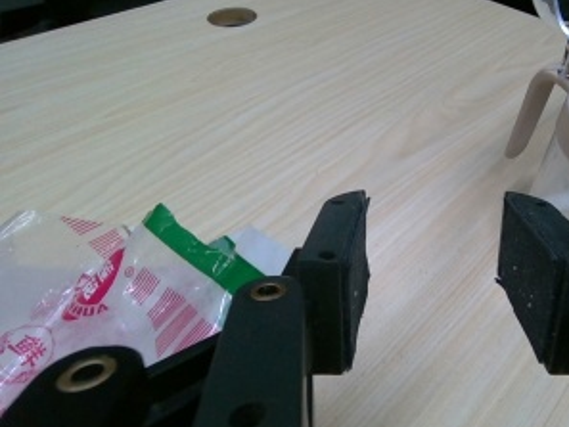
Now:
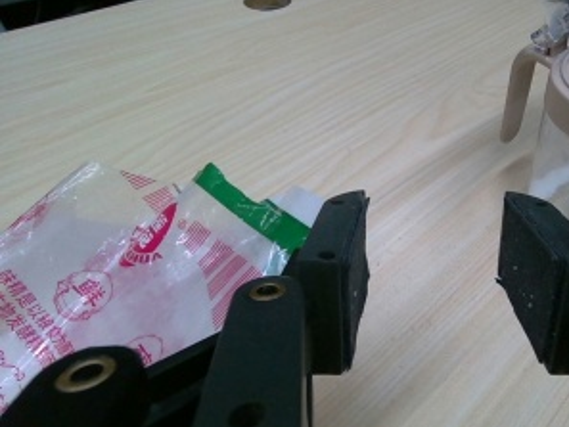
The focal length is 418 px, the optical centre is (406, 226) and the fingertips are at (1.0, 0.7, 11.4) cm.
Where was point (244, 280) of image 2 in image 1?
[193, 335]
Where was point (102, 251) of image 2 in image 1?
[43, 304]
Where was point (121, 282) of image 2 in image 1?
[64, 338]
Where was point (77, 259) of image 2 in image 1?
[15, 315]
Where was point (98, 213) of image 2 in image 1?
[38, 262]
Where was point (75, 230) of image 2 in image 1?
[13, 283]
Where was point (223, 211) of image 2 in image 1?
[173, 257]
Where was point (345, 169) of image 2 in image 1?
[313, 194]
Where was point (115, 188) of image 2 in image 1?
[56, 235]
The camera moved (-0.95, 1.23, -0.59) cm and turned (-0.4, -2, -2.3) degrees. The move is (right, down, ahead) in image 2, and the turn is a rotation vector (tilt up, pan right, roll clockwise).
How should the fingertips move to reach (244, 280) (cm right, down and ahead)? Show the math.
In image 1: (193, 335)
Lens distortion: small
With the camera's turn undone = (193, 335) rotated by (0.4, 2, 2.3) degrees = (207, 322)
Shift in y = 322 - 280 = 42 px
Pixels from centre = 322 - 226 = 96 px
Depth = (focal length · move down - pixels from centre · move ahead) / shift = (418 · 1.23 - 96 · (-0.59)) / 42 = (514.14 - (-56.64)) / 42 = 570.78 / 42 = 13.6 cm
Right of the camera = (x - centre x) · depth / focal length = (244 - 406) · 13.6 / 418 = -5.3 cm
Down from the camera = (y - centre y) · depth / focal length = (280 - 226) · 13.6 / 418 = 1.8 cm
Offset = (right, down, depth) - fingertips = (-5.3, 1.8, 13.6) - (1.0, 0.7, 11.4) = (-6.3, 1.1, 2.2) cm
Is that point where the fingertips would close? no
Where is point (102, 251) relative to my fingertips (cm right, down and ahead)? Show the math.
In image 1: (43, 304)
Lens distortion: small
With the camera's turn undone = (43, 304) rotated by (0.4, 2, 2.3) degrees = (66, 285)
Shift in x = 66 - 102 = -36 px
Pixels from centre = 66 - 406 = -340 px
Depth = (focal length · move right - pixels from centre · move ahead) / shift = (418 · (-0.95) - (-340) · (-0.59)) / (-36) = (-397.1 - 200.6) / (-36) = -597.7 / (-36) = 16.6 cm
Right of the camera = (x - centre x) · depth / focal length = (102 - 406) · 16.6 / 418 = -12.1 cm
Down from the camera = (y - centre y) · depth / focal length = (251 - 226) · 16.6 / 418 = 1.0 cm
Offset = (right, down, depth) - fingertips = (-12.1, 1.0, 16.6) - (1.0, 0.7, 11.4) = (-13.1, 0.3, 5.2) cm
Is that point where the fingertips would close? no
